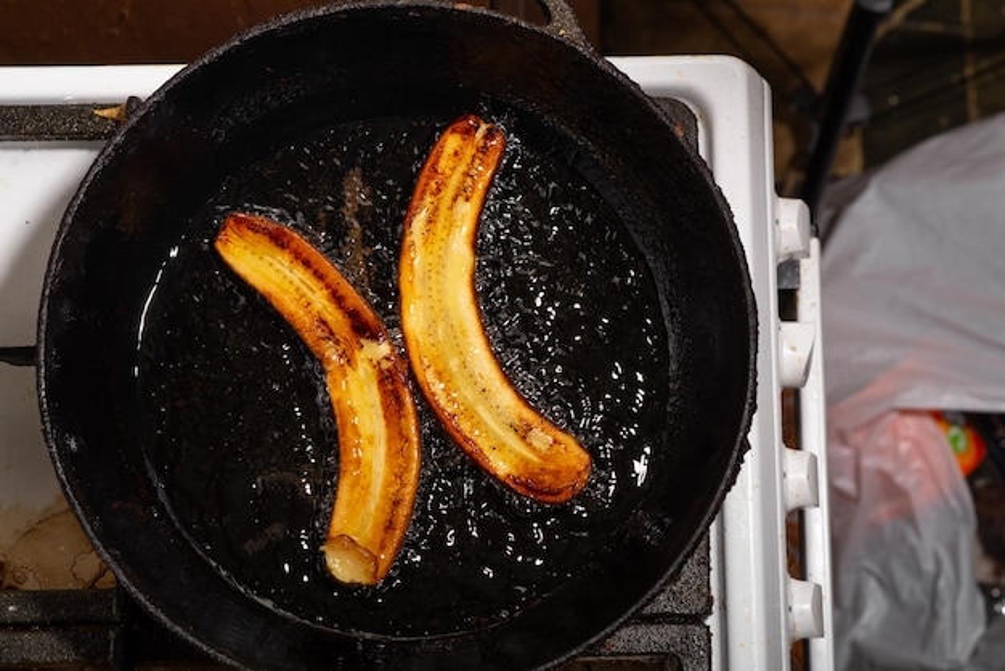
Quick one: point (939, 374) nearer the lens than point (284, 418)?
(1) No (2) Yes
(1)
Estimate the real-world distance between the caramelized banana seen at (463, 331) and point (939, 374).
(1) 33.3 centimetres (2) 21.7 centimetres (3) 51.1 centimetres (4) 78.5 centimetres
(1)
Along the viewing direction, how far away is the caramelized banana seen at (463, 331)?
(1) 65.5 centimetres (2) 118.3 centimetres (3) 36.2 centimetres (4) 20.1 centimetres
(1)
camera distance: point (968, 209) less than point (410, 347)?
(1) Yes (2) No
(2)
